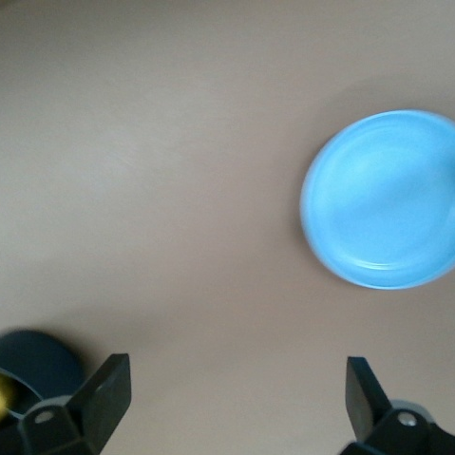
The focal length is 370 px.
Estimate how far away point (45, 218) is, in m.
0.460
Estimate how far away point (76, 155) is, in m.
0.437
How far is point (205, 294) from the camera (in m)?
0.473
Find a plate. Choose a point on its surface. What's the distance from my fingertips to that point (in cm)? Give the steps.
Where the fingertips would meet: pixel (241, 363), depth: about 16.4 cm
Plate: pixel (397, 194), depth: about 41.5 cm
Ahead = object depth - fingertip depth = 41.5 - 16.4 = 25.1 cm
Right of the fingertips: about 16.0 cm
Down from the fingertips: about -10.0 cm
Distance = sqrt(ahead^2 + right^2 + down^2) = sqrt(25.1^2 + 16.0^2 + (-10.0)^2) = 31.4 cm
